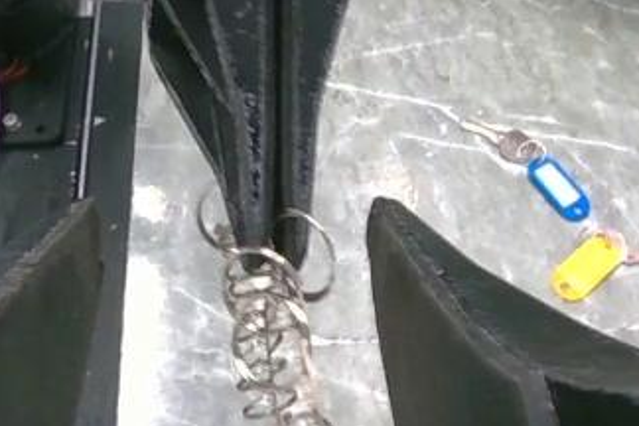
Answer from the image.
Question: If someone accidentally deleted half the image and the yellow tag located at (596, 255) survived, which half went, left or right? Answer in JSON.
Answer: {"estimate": "left"}

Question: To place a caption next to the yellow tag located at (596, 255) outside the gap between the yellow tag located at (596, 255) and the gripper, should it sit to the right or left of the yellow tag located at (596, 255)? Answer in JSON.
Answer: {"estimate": "right"}

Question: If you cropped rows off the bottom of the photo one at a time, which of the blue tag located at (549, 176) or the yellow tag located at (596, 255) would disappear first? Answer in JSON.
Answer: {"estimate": "the yellow tag"}

